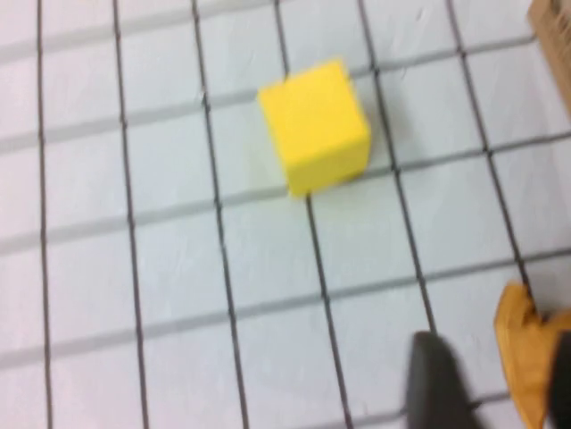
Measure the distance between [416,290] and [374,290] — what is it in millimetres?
17

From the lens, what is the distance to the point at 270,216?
239 mm

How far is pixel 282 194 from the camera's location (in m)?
0.241

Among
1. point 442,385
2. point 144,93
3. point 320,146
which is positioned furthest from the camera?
point 144,93

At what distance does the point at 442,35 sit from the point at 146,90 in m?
0.142

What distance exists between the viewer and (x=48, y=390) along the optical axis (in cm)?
22.5

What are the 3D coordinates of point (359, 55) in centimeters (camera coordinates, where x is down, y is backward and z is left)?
(-8.1, -25.8, -3.6)

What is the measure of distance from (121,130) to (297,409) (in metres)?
0.149

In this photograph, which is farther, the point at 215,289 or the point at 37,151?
the point at 37,151

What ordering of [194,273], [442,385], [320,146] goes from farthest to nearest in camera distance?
[194,273]
[320,146]
[442,385]

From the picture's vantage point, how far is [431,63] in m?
0.253

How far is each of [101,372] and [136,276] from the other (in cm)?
4.1

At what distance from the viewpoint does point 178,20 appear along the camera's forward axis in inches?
10.65

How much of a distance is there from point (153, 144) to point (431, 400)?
19.8 cm

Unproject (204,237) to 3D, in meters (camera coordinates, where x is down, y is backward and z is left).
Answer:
(0.005, -0.237, 0.035)

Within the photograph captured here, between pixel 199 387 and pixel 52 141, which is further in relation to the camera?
pixel 52 141

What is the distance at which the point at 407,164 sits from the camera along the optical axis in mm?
240

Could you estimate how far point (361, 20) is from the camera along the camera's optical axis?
0.862ft

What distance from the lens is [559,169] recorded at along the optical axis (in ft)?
0.762

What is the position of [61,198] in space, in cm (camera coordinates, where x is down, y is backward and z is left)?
(-1.3, -24.9, 10.2)

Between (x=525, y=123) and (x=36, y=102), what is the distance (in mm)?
228

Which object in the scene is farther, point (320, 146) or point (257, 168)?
point (257, 168)

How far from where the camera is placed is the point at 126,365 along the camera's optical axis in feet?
0.737
